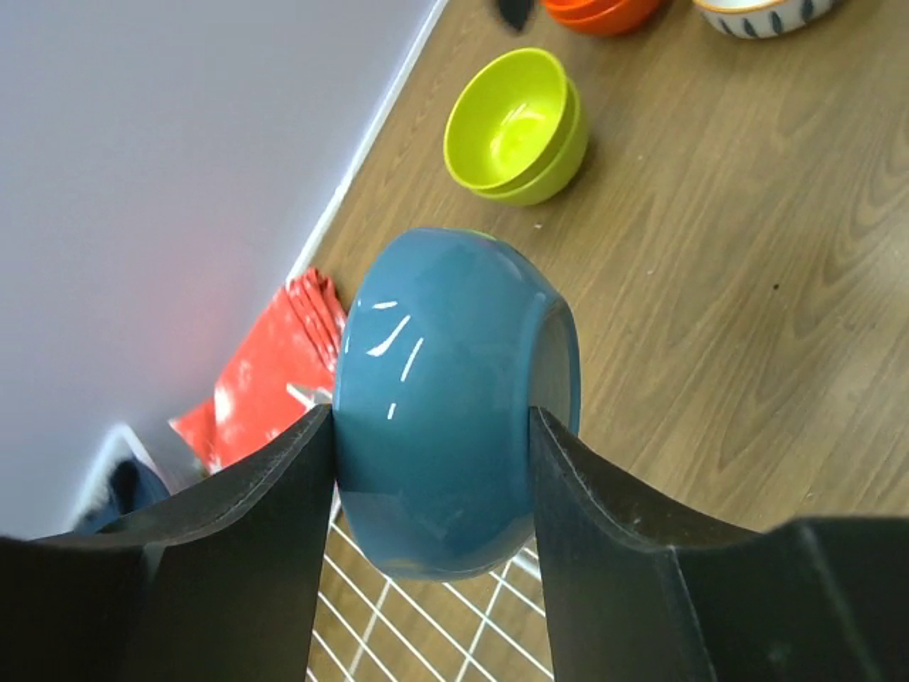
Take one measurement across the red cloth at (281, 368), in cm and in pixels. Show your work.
Physical size ~ 23.5 cm
Edge pixels: (205, 462), (337, 301)
Size in pixels = sqrt((337 - 205)**2 + (462 - 301)**2) = 208 px
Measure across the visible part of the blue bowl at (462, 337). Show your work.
Physical size ~ 9.7 cm
Edge pixels: (450, 578), (462, 232)
Size in pixels = sqrt((462 - 450)**2 + (578 - 232)**2) = 346 px
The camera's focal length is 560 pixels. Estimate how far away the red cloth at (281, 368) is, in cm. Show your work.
Depth = focal length * physical size / size in pixels = 560 * 23.5 / 208 = 63.3 cm
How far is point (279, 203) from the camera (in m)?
0.66
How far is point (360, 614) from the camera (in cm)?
47.8
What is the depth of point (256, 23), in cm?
56.8
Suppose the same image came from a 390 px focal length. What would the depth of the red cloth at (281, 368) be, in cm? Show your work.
Depth = focal length * physical size / size in pixels = 390 * 23.5 / 208 = 44.1 cm
